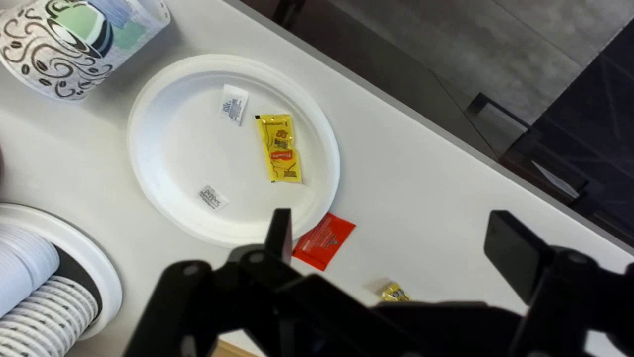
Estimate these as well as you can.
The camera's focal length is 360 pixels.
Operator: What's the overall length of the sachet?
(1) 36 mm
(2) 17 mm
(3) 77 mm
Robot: 3
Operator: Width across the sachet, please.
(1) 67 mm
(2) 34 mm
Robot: 2
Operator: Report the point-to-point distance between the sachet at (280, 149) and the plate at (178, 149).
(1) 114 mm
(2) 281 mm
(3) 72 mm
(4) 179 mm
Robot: 1
